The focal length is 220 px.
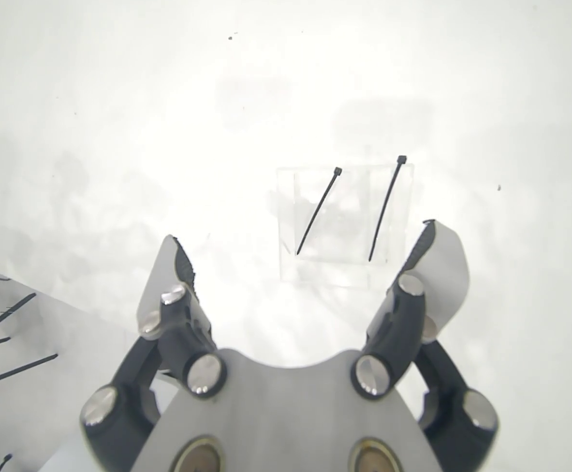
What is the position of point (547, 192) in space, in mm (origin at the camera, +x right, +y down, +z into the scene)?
(191, -31, 135)

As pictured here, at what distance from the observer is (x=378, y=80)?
0.484 feet

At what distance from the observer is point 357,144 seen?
0.168 m

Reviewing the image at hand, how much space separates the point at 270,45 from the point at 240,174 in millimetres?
109

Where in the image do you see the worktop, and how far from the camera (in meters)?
(129, 102), 0.221 meters

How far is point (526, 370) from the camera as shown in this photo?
0.576 feet

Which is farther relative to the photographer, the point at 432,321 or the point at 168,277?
the point at 168,277

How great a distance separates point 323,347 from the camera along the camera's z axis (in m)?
0.245

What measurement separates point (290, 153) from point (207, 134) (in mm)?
84

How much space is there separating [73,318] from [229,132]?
2118 millimetres

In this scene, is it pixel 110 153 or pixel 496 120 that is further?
pixel 110 153

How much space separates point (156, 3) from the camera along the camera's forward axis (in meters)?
0.180

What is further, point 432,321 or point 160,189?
point 160,189

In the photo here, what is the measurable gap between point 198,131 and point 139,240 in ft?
0.522

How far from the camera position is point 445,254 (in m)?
0.073

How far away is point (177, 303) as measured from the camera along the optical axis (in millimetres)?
81

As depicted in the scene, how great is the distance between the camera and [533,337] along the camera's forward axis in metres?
0.166

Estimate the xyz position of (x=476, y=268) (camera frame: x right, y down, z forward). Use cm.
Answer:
(16.2, 2.7, 16.7)
